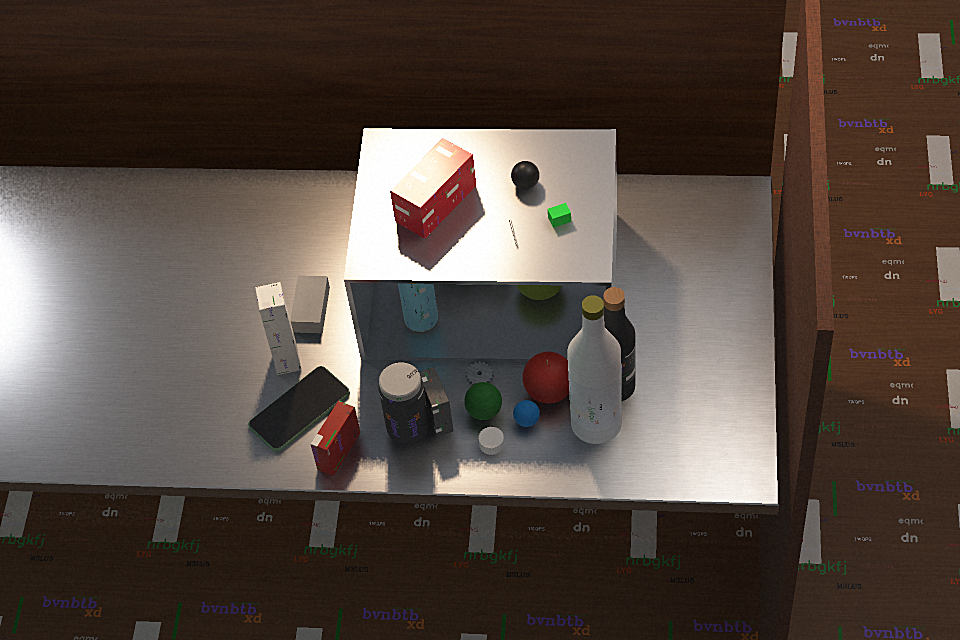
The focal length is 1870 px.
* **depth reading for pixel x=551, y=340:** 9.4 feet
* **range to the ball at x=483, y=401:** 9.1 feet
* **3D dist the ball at x=483, y=401 to the box at x=335, y=438:** 0.7 feet
* **distance from camera to pixel x=467, y=537:** 11.8 feet
* **straight-line distance pixel x=917, y=58 to pixel x=551, y=340:** 5.7 feet
* **larger camera distance pixel x=917, y=58 or pixel x=533, y=340:** pixel x=917, y=58
